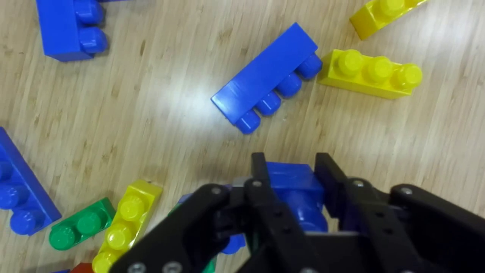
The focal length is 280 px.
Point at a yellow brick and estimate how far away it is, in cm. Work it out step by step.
Position in the image: (356, 72)
Opposite edges: (323, 63), (418, 84)
Apparent size = √((418 − 323)² + (84 − 63)²) = 97 px
Physical size ≈ 10.0 cm
Distance from the camera = focal length × physical size ÷ apparent size = 280 × 10.0 ÷ 97 = 28.9 cm
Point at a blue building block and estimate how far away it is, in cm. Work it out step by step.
Position in the image: (288, 56)
Opposite edges: (227, 118), (313, 41)
Apparent size = √((313 − 227)² + (118 − 41)²) = 115 px
Physical size ≈ 12.6 cm
Distance from the camera = focal length × physical size ÷ apparent size = 280 × 12.6 ÷ 115 = 30.7 cm
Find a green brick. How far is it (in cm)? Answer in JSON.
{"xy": [91, 220], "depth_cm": 28.8}
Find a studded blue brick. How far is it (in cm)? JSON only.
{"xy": [297, 187], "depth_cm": 14.9}
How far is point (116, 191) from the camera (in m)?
0.33
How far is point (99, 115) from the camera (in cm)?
32.0
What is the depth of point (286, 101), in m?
0.33
